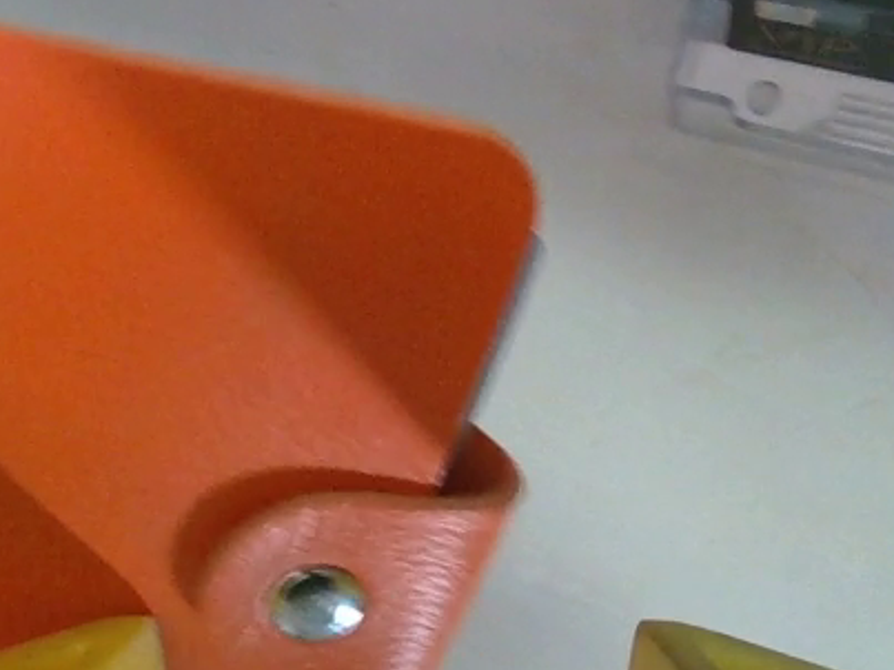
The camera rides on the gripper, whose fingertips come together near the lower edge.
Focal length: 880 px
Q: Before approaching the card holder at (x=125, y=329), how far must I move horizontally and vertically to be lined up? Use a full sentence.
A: To center the card holder at (x=125, y=329) on the tool axis, the gripper moves 22 mm to the left and 43 mm up.
